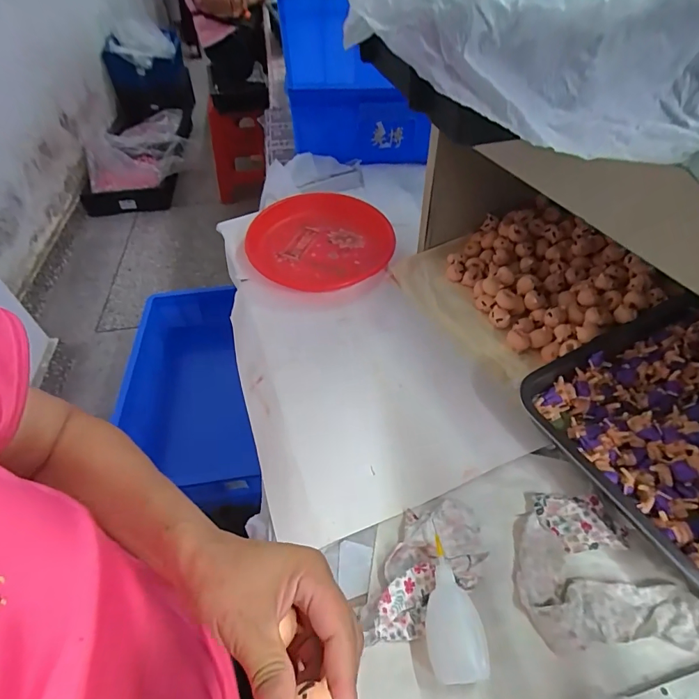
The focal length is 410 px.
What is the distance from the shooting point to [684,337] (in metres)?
0.496

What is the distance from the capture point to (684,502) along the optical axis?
0.388 m

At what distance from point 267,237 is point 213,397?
0.607 meters

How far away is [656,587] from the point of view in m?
0.362

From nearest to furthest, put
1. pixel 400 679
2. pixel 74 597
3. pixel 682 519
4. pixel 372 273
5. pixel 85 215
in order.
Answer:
pixel 74 597 < pixel 400 679 < pixel 682 519 < pixel 372 273 < pixel 85 215

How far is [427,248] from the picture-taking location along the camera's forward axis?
2.168 feet

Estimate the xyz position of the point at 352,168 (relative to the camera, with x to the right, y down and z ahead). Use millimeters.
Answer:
(7, -381, 869)

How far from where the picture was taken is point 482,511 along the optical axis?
408 mm

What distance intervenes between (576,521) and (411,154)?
76.2 cm

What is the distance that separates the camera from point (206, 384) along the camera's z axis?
117.1 cm

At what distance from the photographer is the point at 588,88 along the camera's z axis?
28.3 cm

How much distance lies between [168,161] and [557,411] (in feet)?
8.566

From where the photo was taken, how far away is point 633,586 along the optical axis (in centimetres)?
36.3

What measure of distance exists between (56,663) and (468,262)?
605 mm

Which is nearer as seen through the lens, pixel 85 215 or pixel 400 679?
pixel 400 679

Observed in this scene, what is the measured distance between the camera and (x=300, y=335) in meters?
0.583

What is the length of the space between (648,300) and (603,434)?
0.200 meters

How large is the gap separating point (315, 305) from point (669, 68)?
45.1 centimetres

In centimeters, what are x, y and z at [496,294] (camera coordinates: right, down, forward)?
(20.1, -7.6, 56.4)

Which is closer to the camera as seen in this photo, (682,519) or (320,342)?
(682,519)

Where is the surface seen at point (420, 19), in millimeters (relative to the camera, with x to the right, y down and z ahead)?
(42, -194, 243)

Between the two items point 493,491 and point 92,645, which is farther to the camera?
point 493,491

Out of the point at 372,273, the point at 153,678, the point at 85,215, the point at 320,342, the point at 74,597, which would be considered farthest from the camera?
the point at 85,215
